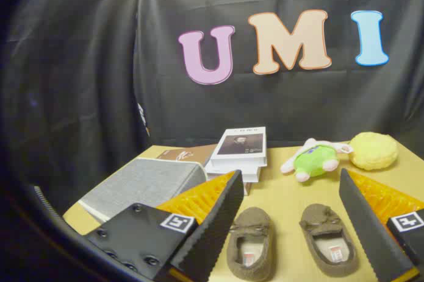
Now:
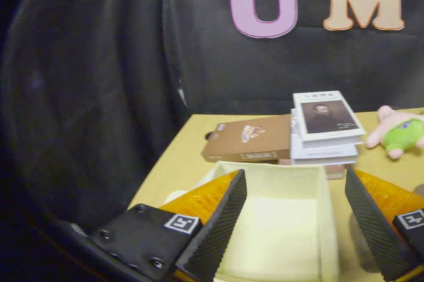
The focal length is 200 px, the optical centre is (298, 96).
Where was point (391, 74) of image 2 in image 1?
[325, 108]
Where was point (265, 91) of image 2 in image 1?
[211, 130]
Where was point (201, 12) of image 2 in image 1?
[161, 61]
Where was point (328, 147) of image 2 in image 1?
[232, 167]
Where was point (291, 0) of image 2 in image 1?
[227, 50]
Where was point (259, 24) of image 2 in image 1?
[205, 72]
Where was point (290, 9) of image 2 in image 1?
[227, 58]
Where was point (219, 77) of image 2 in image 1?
[175, 117]
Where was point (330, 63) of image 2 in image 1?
[264, 103]
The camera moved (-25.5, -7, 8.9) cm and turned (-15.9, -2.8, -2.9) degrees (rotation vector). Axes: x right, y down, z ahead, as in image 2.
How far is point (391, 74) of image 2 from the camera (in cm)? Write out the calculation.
In image 1: (325, 108)
Lens distortion: too large to triangulate
Depth ≈ 86.4 cm
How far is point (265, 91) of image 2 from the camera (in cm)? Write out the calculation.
In image 1: (211, 130)
Lens distortion: too large to triangulate
Depth ≈ 91.8 cm
